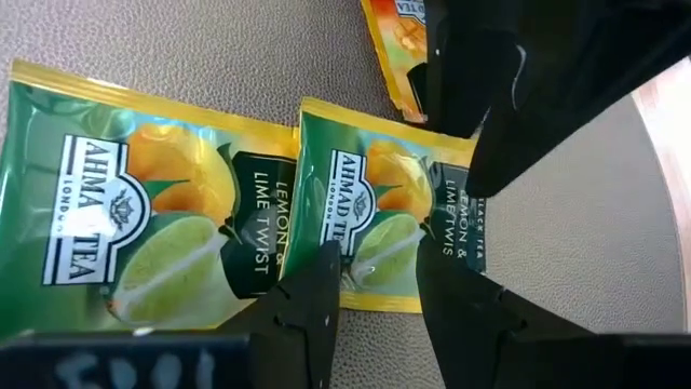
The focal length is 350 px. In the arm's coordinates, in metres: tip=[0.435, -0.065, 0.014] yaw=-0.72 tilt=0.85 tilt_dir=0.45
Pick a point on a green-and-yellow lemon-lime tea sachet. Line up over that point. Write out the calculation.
Green-and-yellow lemon-lime tea sachet: at (378, 205)
Going straight down, the gripper lands at: (380, 258)
Error right in the picture ≈ -0.004 m
Error up in the picture ≈ 0.015 m
Picture right, in the arm's axes = (cos(yaw), sin(yaw)) = (cos(-0.72), sin(-0.72)) = (0.752, -0.659)
Picture up, in the arm's axes = (-sin(yaw), cos(yaw)) = (0.659, 0.752)
Move = error right * picture right + error up * picture up = -0.004 * (0.752, -0.659) + 0.015 * (0.659, 0.752) = (0.007, 0.014) m
Goal = tip + move = (0.435, -0.065) + (0.007, 0.014) = (0.442, -0.051) m
Distance to move = sqrt(0.007^2 + 0.014^2) = 0.016 m
Lined up before moving (within 0.02 m)? 0.016 < 0.02, so yes
